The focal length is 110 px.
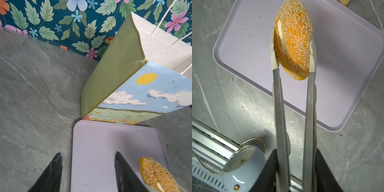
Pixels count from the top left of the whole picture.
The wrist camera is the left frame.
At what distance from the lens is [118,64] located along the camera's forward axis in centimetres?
20.2

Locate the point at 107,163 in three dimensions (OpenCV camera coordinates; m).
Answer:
(0.034, 0.192, 0.329)

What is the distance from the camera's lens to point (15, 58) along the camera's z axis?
0.344m

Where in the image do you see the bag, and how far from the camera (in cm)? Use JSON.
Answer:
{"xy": [149, 93], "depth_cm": 21.5}

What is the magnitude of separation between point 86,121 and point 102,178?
156mm

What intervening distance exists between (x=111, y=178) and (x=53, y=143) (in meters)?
0.193

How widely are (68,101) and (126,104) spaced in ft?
0.642

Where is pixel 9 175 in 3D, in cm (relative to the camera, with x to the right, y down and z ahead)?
(-19.2, 16.5, 22.3)

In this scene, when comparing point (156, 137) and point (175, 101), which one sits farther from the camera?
point (156, 137)

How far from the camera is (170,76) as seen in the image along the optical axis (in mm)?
172

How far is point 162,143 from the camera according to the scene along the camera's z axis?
0.456 m

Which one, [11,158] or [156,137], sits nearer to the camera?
[11,158]

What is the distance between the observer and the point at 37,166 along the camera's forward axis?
25.2 cm

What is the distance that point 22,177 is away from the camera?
23.2 centimetres

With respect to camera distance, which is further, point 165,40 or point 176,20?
point 176,20

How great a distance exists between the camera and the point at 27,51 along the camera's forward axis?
0.375 metres

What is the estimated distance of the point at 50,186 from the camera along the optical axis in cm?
6.3

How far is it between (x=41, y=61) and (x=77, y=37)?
180mm
